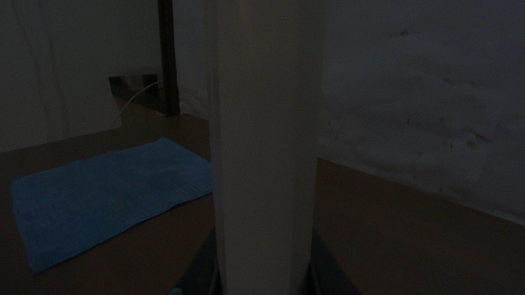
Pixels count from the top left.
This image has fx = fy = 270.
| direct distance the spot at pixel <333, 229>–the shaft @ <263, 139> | 13.4 in |
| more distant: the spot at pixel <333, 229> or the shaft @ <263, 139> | the spot at pixel <333, 229> |
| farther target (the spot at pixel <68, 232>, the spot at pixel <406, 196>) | the spot at pixel <406, 196> |
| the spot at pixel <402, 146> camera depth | 18.2 in |
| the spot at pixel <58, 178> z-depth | 19.8 in |
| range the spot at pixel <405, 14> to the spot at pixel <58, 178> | 26.3 in |
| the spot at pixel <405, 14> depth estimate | 16.5 in |
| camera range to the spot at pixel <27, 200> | 17.0 in |
